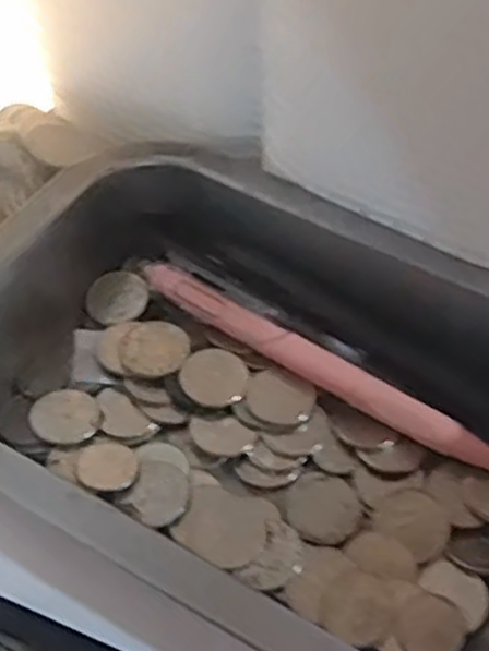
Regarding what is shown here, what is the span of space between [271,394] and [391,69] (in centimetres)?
10.6

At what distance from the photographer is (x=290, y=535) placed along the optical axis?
0.244 m

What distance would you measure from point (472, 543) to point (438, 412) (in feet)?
0.138

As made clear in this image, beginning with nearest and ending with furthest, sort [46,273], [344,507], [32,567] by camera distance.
[32,567], [344,507], [46,273]

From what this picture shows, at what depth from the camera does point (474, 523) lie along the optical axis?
247mm

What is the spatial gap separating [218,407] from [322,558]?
0.061 meters

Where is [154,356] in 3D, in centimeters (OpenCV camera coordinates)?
(-3.0, 1.1, 27.8)

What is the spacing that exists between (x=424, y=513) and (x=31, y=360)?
5.64 inches

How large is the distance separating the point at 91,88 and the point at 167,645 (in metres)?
0.211

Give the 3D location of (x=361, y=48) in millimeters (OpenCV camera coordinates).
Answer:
(33, -75, 236)

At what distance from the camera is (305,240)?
0.285m

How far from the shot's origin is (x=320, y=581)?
0.235m

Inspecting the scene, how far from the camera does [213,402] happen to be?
0.271m

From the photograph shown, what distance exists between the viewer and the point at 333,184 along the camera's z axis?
0.276m

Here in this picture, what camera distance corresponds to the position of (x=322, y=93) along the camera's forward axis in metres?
0.256

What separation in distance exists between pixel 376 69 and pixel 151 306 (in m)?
0.113

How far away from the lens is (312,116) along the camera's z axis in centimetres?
26.4

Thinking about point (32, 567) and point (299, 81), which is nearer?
point (32, 567)

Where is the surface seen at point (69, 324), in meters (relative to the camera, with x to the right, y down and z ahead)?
(-0.061, 0.001, 0.298)

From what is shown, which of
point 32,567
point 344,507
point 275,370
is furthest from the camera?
point 275,370

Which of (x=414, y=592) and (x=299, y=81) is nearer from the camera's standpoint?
(x=414, y=592)

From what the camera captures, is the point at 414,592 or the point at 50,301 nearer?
the point at 414,592

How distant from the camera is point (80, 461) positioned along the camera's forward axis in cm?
26.0
